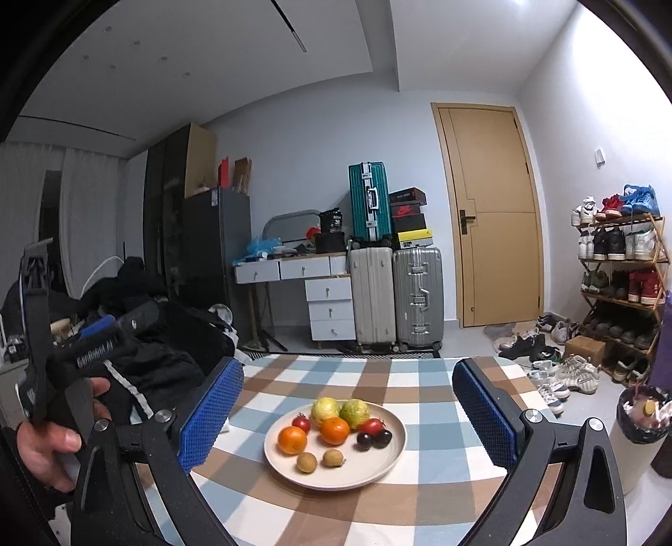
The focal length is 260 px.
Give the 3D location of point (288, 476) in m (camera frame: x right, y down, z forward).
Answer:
(-0.069, 0.214, 0.236)

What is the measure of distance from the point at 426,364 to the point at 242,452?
44.6 cm

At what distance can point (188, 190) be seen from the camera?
2.139 m

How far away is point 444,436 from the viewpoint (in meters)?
0.319

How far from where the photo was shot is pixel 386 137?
6.937ft

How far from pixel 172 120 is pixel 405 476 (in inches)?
141.68

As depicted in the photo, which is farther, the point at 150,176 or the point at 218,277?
the point at 150,176

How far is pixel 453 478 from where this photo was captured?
23.2cm

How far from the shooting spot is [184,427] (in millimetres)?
60

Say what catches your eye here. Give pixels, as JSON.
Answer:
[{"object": "lined bin", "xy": [639, 424]}, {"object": "beige plate", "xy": [336, 483]}]

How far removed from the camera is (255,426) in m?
0.376

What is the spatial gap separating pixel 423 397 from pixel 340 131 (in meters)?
2.489

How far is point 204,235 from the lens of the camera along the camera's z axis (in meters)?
2.009

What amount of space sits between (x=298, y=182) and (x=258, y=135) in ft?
2.744

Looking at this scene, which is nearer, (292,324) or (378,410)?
(378,410)

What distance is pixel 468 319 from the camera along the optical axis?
221.4 centimetres

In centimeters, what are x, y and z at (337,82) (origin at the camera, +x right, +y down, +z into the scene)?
(-11.9, -224.1, 210.4)
